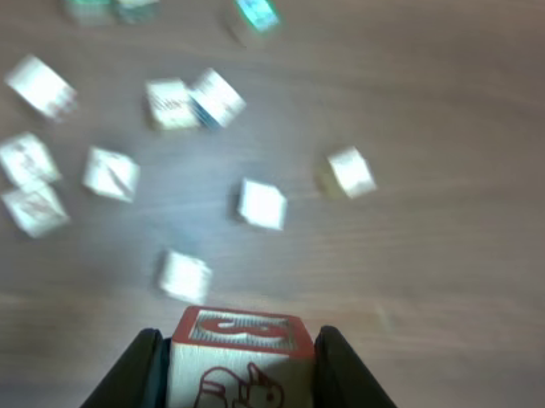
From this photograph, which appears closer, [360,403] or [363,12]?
[360,403]

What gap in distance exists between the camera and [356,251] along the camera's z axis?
0.422 metres

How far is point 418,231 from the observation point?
0.447m

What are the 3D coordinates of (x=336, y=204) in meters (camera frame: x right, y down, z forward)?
(0.059, 0.001, 0.417)

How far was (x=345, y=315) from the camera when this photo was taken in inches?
16.28

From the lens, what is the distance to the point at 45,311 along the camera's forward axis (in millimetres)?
322

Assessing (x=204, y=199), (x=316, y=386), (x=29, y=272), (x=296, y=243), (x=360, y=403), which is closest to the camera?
(x=360, y=403)

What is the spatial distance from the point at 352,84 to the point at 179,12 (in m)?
0.178

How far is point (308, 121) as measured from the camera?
41.3 centimetres

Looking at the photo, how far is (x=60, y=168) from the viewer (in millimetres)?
332

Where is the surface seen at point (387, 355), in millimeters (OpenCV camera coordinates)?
(109, 146, 427)

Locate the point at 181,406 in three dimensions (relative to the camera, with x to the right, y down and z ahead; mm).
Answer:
(-17, 38, 80)

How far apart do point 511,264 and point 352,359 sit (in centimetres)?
47.3

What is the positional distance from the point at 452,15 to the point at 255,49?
0.764 ft

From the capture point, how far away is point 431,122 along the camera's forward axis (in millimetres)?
462

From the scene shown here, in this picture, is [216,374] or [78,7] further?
[78,7]

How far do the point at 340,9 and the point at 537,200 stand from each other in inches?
11.87

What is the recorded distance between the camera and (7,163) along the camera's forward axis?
293 millimetres

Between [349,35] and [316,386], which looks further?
[349,35]

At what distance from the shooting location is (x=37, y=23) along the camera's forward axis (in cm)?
33.4

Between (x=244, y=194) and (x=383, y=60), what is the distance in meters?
0.213

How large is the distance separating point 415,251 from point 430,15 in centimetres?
24.9

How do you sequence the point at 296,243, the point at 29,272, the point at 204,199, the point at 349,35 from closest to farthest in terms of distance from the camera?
the point at 29,272, the point at 204,199, the point at 296,243, the point at 349,35
